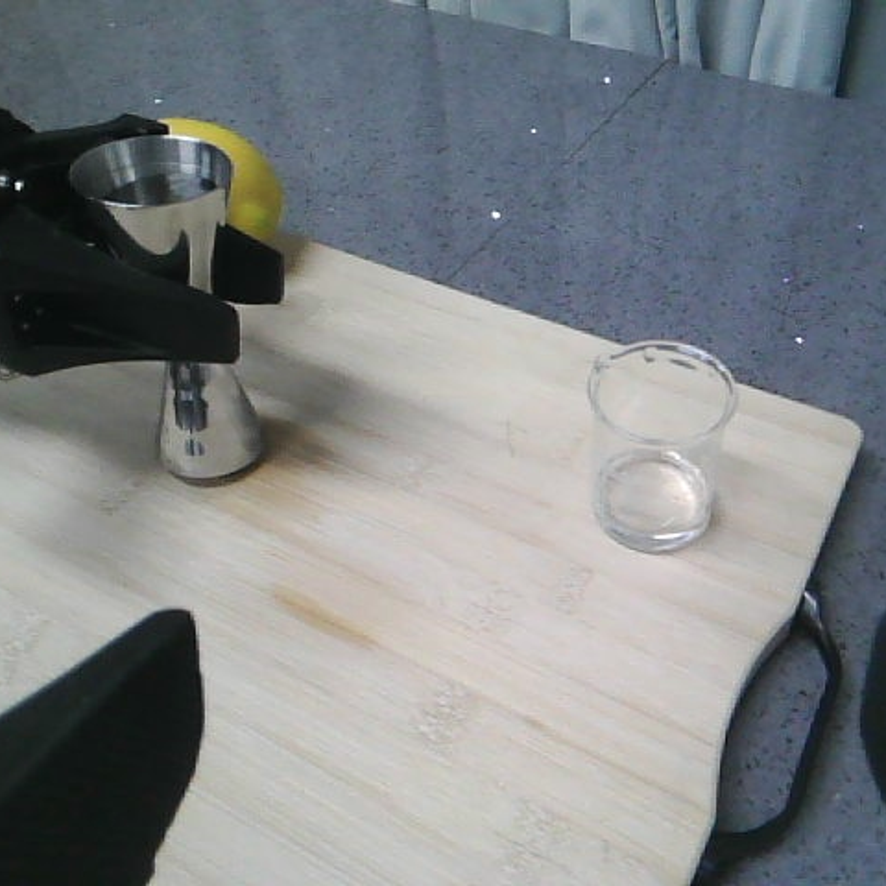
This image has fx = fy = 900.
the black handle @ (728,848) L/R	Right
axial distance tip to the black handle @ (728,848)	97mm
EE vertical move in image to aim at the black handle @ (728,848)	Down
